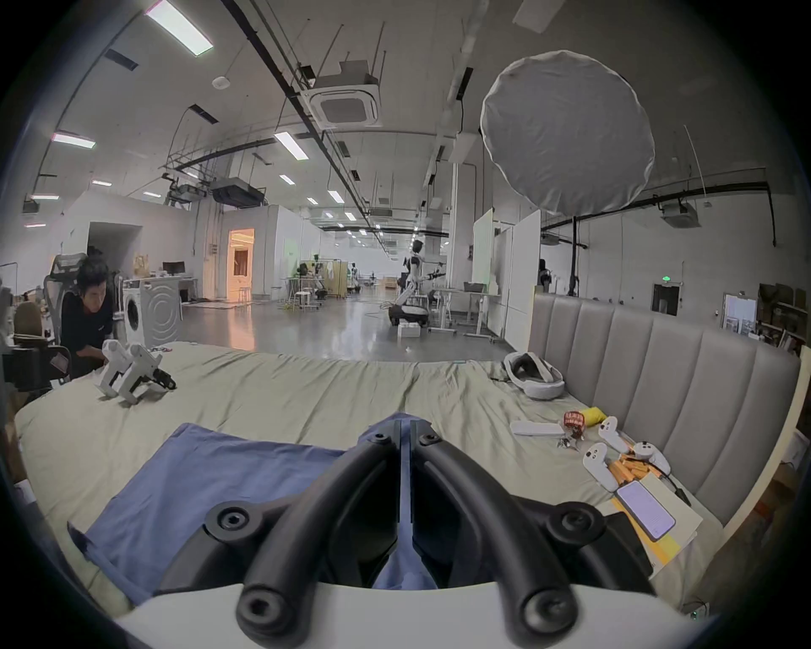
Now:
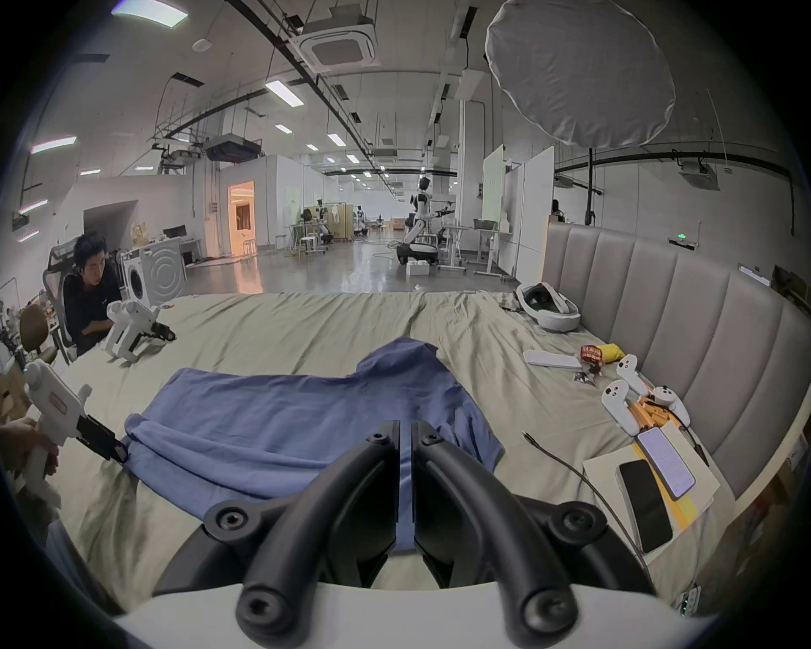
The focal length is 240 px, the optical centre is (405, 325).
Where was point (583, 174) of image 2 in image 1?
[568, 230]
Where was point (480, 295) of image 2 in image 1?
[470, 365]
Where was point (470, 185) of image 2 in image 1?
[461, 247]
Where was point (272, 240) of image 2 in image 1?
[268, 290]
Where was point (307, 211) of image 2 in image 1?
[303, 265]
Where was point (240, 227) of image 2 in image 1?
[237, 272]
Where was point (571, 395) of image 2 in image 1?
[553, 461]
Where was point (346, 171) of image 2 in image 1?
[343, 228]
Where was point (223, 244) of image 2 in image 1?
[219, 287]
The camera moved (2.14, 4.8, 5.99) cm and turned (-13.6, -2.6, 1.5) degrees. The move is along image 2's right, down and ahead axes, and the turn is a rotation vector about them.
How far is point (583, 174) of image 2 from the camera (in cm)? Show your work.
Match in image 1: (568, 230)
Lens distortion: too large to triangulate
Depth ≈ 569.0 cm
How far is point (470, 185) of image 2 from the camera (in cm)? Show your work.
Match in image 1: (461, 247)
Lens distortion: too large to triangulate
Depth ≈ 489.8 cm
